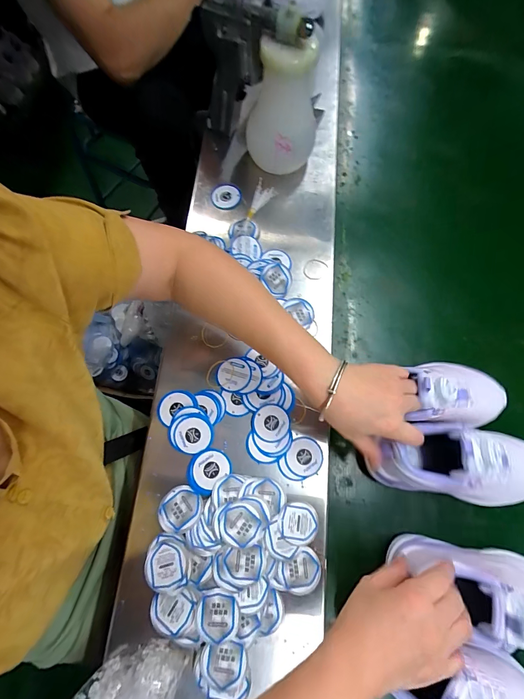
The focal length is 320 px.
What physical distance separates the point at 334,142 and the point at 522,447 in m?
0.518

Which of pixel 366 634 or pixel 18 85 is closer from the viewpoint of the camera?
pixel 366 634

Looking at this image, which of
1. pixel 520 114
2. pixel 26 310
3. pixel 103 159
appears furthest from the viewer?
pixel 103 159

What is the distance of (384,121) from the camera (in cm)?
57.9

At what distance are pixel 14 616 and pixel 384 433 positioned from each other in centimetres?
33.6

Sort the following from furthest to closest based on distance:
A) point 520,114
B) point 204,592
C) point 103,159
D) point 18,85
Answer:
point 18,85 > point 103,159 > point 520,114 > point 204,592

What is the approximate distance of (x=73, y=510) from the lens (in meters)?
0.326

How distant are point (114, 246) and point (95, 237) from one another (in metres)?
0.016

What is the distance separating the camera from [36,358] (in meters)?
0.244

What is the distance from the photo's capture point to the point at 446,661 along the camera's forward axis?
0.273 m

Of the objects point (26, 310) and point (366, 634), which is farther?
point (366, 634)

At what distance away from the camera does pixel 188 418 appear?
0.409 metres

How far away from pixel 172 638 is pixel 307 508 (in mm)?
194

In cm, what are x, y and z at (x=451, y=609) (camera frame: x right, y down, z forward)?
(16.7, 22.9, 28.4)

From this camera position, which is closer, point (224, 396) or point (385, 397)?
point (385, 397)

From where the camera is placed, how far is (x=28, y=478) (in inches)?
11.19

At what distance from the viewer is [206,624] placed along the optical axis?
1.120 ft

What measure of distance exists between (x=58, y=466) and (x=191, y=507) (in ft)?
0.515

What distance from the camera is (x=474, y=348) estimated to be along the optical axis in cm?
47.6

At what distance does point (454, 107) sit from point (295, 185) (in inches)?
11.11

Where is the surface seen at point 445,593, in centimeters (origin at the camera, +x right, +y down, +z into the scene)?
(16.2, 21.6, 28.5)

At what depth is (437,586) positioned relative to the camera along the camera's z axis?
286mm

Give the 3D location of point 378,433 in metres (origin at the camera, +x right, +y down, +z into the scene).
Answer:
(0.117, 0.084, 0.324)
